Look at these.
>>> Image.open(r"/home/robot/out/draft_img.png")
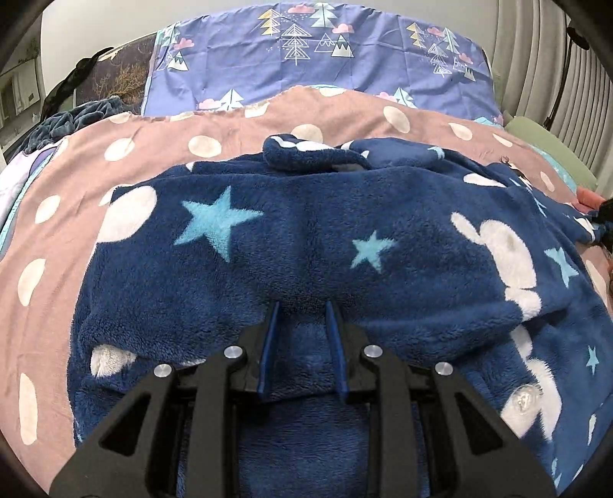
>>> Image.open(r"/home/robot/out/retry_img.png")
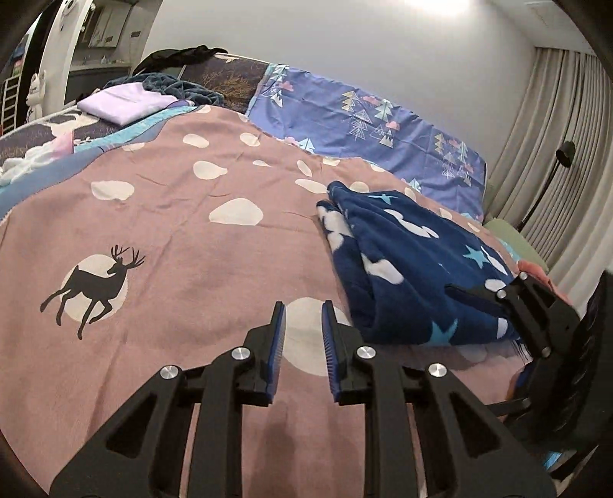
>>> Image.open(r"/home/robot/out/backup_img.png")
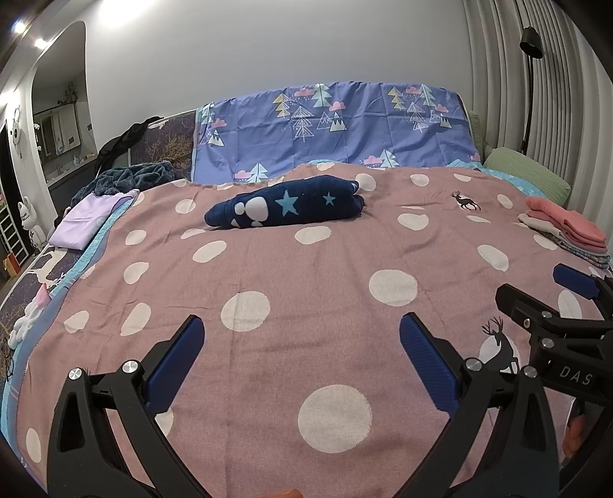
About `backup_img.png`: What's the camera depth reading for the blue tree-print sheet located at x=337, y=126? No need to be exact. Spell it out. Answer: nine hundred ninety-eight millimetres
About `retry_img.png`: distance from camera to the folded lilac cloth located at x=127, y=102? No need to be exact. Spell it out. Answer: four hundred twenty-two millimetres
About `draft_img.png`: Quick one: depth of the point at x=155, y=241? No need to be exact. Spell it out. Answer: one hundred twenty millimetres
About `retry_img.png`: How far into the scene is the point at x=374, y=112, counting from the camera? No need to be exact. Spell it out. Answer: one thousand forty-five millimetres
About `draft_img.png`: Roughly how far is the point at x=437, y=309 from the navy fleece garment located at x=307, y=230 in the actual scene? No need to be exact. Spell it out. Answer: seventy-eight millimetres
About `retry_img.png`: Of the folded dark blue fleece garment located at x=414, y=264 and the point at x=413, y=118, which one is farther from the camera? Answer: the point at x=413, y=118
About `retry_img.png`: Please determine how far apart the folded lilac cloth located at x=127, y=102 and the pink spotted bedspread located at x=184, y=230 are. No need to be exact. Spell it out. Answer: five hundred seventy-five millimetres
